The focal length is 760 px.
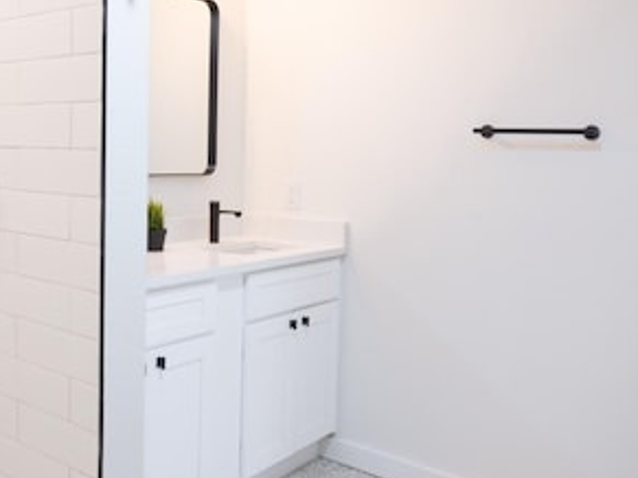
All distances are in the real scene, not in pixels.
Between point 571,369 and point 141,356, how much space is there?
1.55 m

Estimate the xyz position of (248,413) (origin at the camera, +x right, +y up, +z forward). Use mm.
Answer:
(-245, -590, 2590)

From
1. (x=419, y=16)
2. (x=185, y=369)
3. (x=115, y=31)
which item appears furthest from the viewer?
(x=419, y=16)

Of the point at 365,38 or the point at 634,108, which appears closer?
the point at 634,108

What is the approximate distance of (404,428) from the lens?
9.69 ft

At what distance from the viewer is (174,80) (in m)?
2.87

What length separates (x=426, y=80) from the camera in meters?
2.80

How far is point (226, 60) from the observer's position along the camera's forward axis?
3.12 m

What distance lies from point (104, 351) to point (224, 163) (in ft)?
5.72

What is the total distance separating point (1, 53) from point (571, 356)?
6.44 feet

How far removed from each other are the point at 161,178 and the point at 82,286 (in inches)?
56.1

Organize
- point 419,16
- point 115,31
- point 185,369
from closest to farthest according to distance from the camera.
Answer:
point 115,31 < point 185,369 < point 419,16

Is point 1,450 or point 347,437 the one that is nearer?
point 1,450

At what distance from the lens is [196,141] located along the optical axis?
300cm

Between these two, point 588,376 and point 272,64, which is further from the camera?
point 272,64

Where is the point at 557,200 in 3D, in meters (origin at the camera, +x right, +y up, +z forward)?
(0.77, 0.13, 2.58)

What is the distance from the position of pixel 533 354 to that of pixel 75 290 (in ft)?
5.49

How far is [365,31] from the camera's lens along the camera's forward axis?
2915 millimetres

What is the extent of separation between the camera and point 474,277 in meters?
2.76

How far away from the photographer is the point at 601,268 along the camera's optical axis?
2.51 meters

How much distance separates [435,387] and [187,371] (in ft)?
3.33

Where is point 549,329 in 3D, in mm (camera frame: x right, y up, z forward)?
(749, -297, 2623)

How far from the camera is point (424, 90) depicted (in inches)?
110
